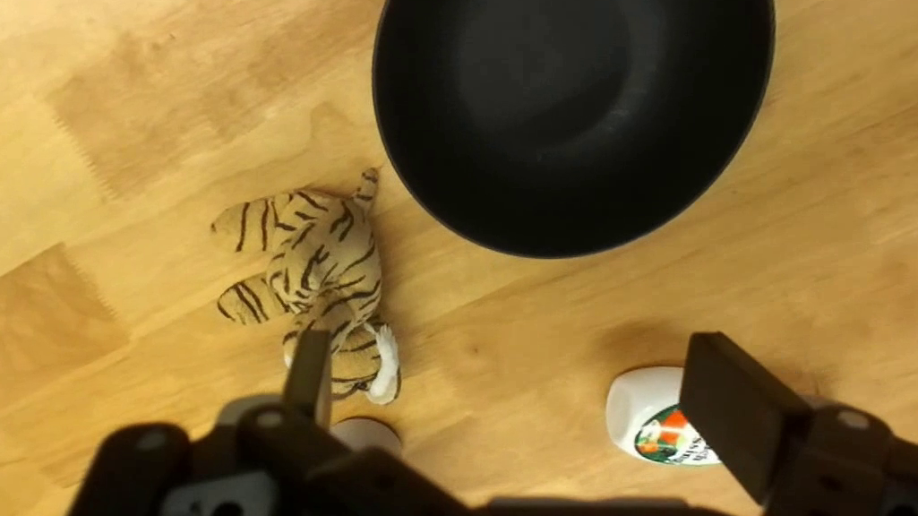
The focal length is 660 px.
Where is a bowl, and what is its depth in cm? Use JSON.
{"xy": [568, 110], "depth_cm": 35.4}
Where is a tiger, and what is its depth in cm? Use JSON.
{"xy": [326, 258], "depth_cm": 31.7}
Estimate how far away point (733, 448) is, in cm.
13.9
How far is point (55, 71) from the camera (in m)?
0.363
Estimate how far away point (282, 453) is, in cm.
10.5
